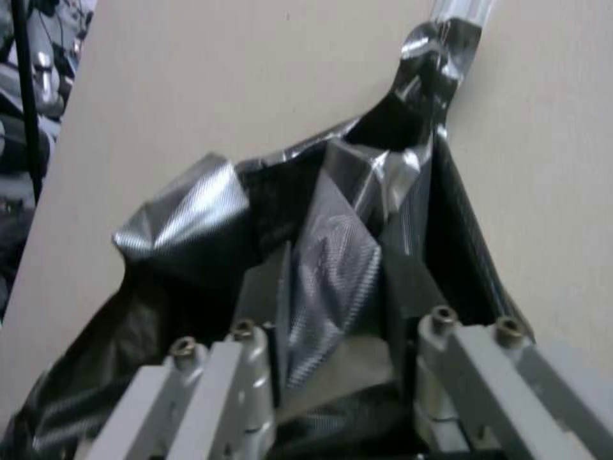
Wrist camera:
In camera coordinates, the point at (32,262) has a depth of 22 inches.
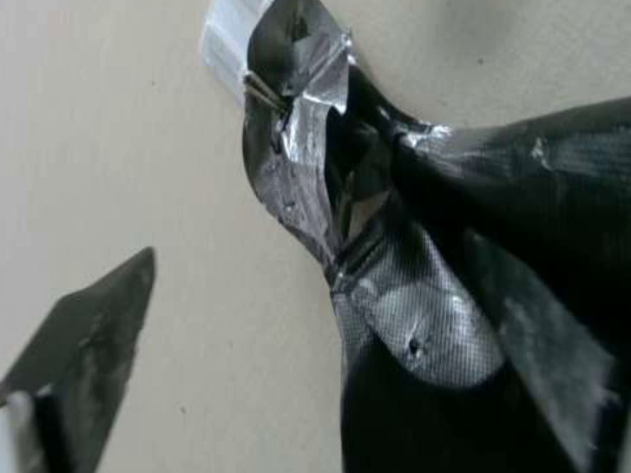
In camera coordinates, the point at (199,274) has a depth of 9 inches.
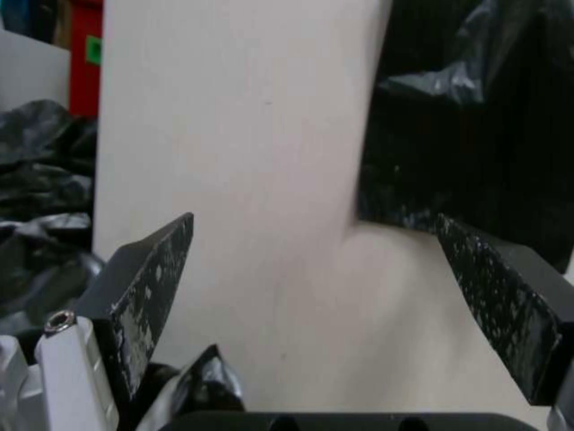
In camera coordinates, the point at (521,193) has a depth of 16 inches.
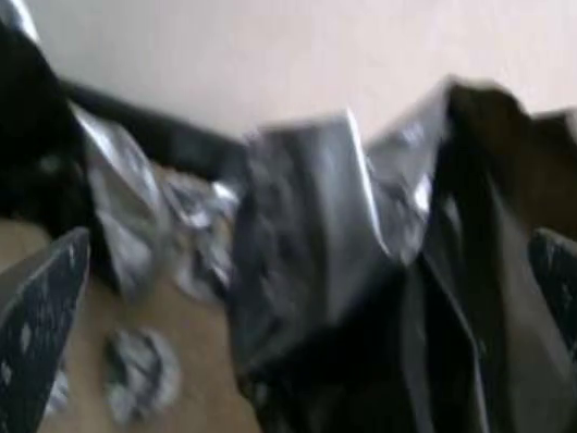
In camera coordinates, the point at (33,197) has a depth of 17 inches.
